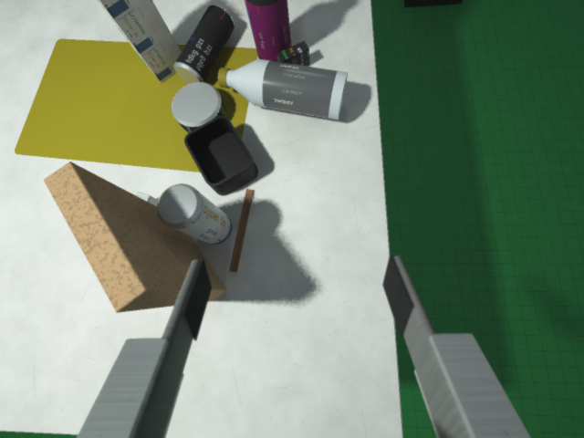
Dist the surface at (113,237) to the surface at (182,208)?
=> Approximately 0.094 metres.
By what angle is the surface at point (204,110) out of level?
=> Approximately 0°.
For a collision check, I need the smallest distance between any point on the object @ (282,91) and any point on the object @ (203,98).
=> Approximately 0.007 metres.
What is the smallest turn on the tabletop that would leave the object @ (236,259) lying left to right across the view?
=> Approximately 81°.
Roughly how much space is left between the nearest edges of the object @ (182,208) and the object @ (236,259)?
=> Approximately 0.009 metres.
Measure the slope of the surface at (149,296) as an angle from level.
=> Approximately 90°.
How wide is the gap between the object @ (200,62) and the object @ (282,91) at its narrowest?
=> Approximately 0.035 metres.
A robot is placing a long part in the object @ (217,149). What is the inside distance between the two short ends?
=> Approximately 0.095 metres.
